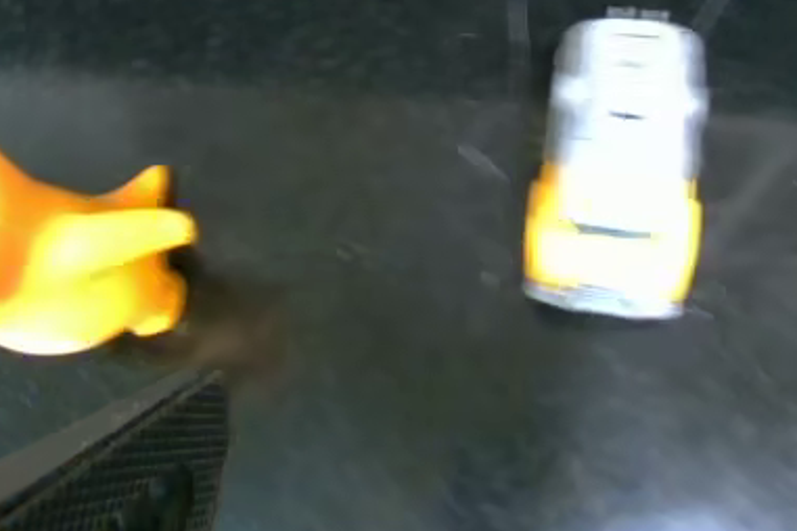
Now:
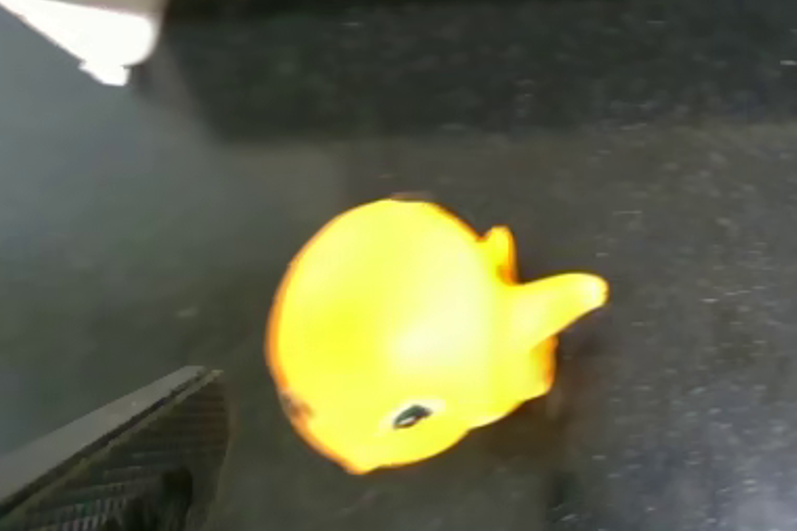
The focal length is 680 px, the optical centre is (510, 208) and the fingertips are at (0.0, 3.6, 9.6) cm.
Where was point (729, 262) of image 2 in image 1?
[368, 219]
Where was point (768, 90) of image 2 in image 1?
[443, 60]
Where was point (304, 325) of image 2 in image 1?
out of view
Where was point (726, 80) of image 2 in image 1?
[406, 46]
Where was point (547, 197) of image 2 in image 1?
[214, 142]
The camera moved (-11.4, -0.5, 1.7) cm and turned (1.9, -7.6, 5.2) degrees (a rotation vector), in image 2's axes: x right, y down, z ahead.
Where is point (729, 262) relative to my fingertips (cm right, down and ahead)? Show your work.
In image 1: (368, 219)
Lens distortion: small
Corrected for the turn = (368, 219) rotated by (-1.9, 7.6, -5.2) degrees = (462, 250)
Disparity in x = 462 - 729 = -267 px
Pixels from centre = 462 - 510 = -48 px
Depth = (focal length * move right - pixels from centre * move ahead) / disparity = (680 * (-11.4) - (-48) * 1.7) / (-267) = (-7752 - (-81.6)) / (-267) = -7670.4 / (-267) = 28.7 cm
Right of the camera = (x - centre x) * depth / focal length = (729 - 510) * 28.7 / 680 = 9.2 cm
Down from the camera = (y - centre y) * depth / focal length = (262 - 208) * 28.7 / 680 = 2.3 cm
Offset = (right, down, depth) - fingertips = (9.2, 2.3, 28.7) - (0.0, 3.6, 9.6) = (9.2, -1.3, 19.1) cm
If I closed now, would that point be between the fingertips? no
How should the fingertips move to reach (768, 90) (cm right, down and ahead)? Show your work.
In image 1: (443, 60)
Lens distortion: small
Corrected for the turn = (443, 60) rotated by (-1.9, 7.6, -5.2) degrees = (521, 87)
Disparity in x = 521 - 768 = -247 px
Pixels from centre = 521 - 510 = 11 px
Depth = (focal length * move right - pixels from centre * move ahead) / disparity = (680 * (-11.4) - 11 * 1.7) / (-247) = (-7752 - 18.7) / (-247) = -7770.7 / (-247) = 31.5 cm
Right of the camera = (x - centre x) * depth / focal length = (768 - 510) * 31.5 / 680 = 12.0 cm
Down from the camera = (y - centre y) * depth / focal length = (90 - 208) * 31.5 / 680 = -5.5 cm
Offset = (right, down, depth) - fingertips = (12.0, -5.5, 31.5) - (0.0, 3.6, 9.6) = (12.0, -9.1, 21.9) cm
If I closed now, would that point be between the fingertips? no
